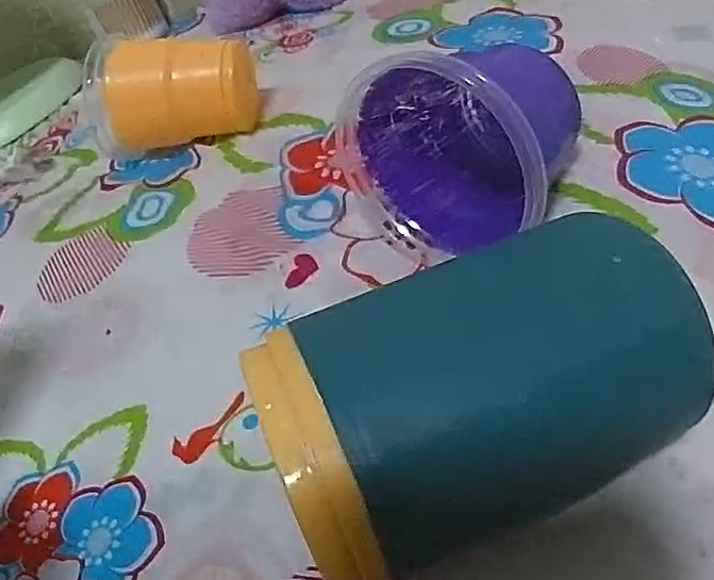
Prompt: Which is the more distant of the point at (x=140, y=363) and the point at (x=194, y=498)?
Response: point at (x=140, y=363)

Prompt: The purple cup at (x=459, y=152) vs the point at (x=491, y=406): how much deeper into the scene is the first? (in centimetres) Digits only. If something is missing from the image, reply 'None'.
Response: 13

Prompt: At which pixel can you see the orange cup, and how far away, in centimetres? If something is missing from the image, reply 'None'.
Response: (x=177, y=94), 32cm

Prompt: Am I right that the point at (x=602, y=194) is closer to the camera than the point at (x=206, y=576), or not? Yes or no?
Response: no

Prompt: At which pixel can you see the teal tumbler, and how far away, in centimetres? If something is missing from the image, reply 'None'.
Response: (x=491, y=397), 13cm

